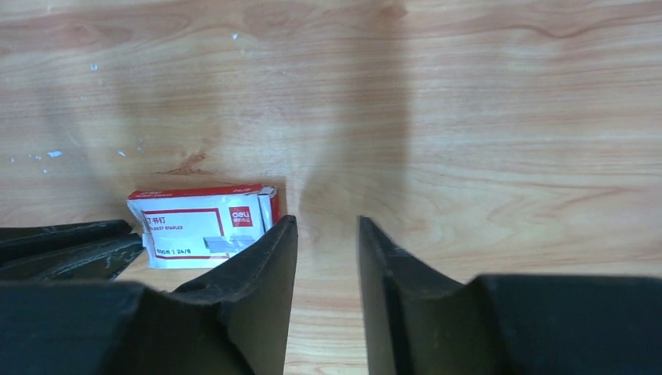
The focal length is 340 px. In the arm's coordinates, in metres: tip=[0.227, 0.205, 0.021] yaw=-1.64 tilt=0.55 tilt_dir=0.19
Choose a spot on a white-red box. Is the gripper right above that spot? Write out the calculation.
White-red box: at (203, 223)
Where the gripper would land: (319, 215)
Gap right in the image ≈ -0.053 m
Gap up in the image ≈ -0.002 m
Image right, in the arm's axes = (cos(yaw), sin(yaw)) = (cos(-1.64), sin(-1.64)) = (-0.069, -0.998)
Image up, in the arm's axes = (-sin(yaw), cos(yaw)) = (0.998, -0.069)
Move = gap right * image right + gap up * image up = -0.053 * (-0.069, -0.998) + (-0.002) * (0.998, -0.069) = (0.002, 0.053) m
Target = tip + move = (0.227, 0.205) + (0.002, 0.053) = (0.229, 0.258) m
Length of the move = sqrt(0.002^2 + 0.053^2) = 0.053 m
Lined up (within 0.02 m)? 0.053 >= 0.02, so no
